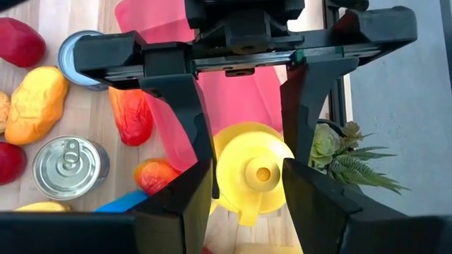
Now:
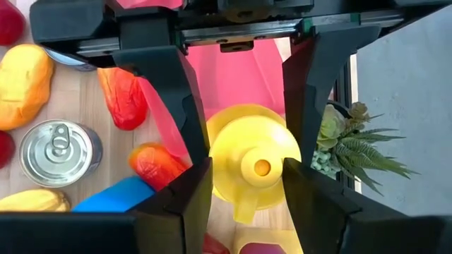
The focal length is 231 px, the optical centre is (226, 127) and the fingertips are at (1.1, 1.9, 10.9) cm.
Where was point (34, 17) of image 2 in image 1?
[78, 50]
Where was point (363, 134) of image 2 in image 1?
[356, 152]
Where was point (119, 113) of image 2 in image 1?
[127, 130]
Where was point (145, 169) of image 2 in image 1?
[149, 183]
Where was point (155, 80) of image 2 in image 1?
[172, 100]
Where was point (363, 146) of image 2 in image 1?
[356, 163]
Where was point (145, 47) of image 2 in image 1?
[167, 75]
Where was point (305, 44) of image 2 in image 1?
[298, 71]
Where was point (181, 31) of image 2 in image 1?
[193, 60]
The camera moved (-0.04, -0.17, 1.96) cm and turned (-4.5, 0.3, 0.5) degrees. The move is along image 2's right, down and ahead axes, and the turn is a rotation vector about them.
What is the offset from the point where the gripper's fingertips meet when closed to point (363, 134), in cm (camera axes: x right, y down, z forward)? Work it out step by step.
Match in image 1: (356, 152)
Lens distortion: small
Corrected for the turn = (356, 152) rotated by (4.5, -0.3, -0.5) degrees = (354, 133)
Disparity in x = 354 - 363 = -9 px, too small to triangulate
Depth by eye: about 29.6 cm
Right of the camera: about 17.7 cm
Down from the camera: about 0.8 cm
From the fingertips = (right, down, depth) - fingertips = (17.7, 0.8, 29.6) - (1.1, 1.9, 10.9) = (16.6, -1.1, 18.7) cm
Between the fingers? no
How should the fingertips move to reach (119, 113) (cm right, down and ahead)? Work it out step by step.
Match in image 1: (127, 130)
Lens distortion: small
Corrected for the turn = (127, 130) rotated by (4.5, -0.3, -0.5) degrees = (125, 113)
Disparity in x = 125 - 119 = 6 px, too small to triangulate
Depth by eye: about 29.9 cm
Right of the camera = (x - centre x) * depth / focal length = (119 - 226) * 29.9 / 231 = -13.8 cm
Down from the camera = (y - centre y) * depth / focal length = (113 - 127) * 29.9 / 231 = -1.8 cm
From the fingertips = (right, down, depth) - fingertips = (-13.8, -1.8, 29.9) - (1.1, 1.9, 10.9) = (-14.9, -3.7, 19.0) cm
Between the fingers? no
